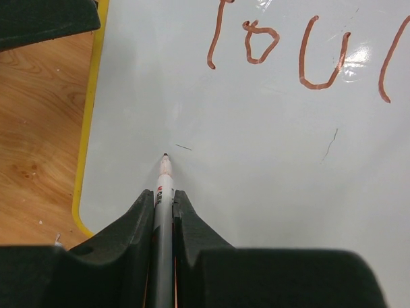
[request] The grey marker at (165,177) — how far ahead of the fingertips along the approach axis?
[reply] The grey marker at (165,177): 17 mm.
